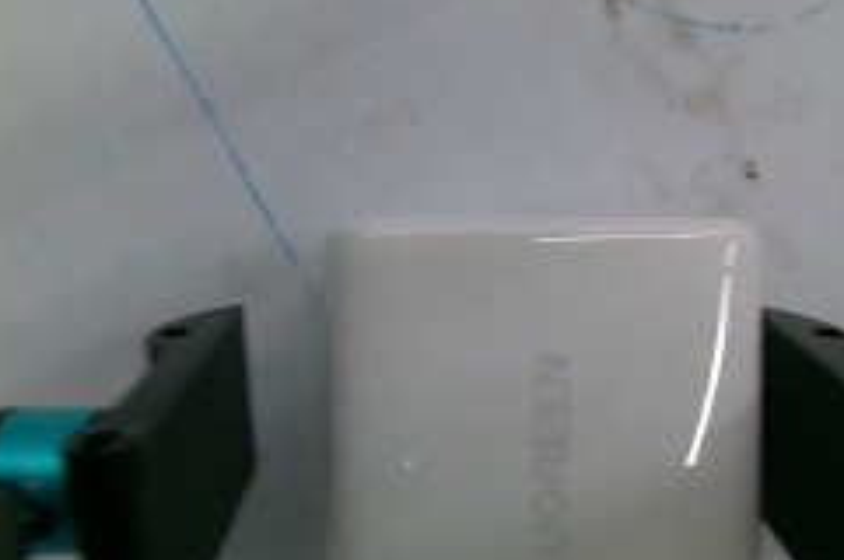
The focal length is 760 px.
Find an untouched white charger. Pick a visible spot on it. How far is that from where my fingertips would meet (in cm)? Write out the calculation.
Where the fingertips would meet: pixel (488, 400), depth ~ 11.4 cm
Untouched white charger: pixel (544, 341), depth ~ 7.8 cm
Forward = object depth - fingertip depth = 7.8 - 11.4 = -3.6 cm
Right of the fingertips ~ 0.3 cm
Down from the fingertips ~ -0.8 cm
Total distance = sqrt(forward**2 + right**2 + down**2) = sqrt((-3.6)**2 + 0.3**2 + (-0.8)**2) = 3.7 cm
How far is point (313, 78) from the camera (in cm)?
10.5
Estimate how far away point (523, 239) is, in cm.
7.8
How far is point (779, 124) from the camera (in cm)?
10.5
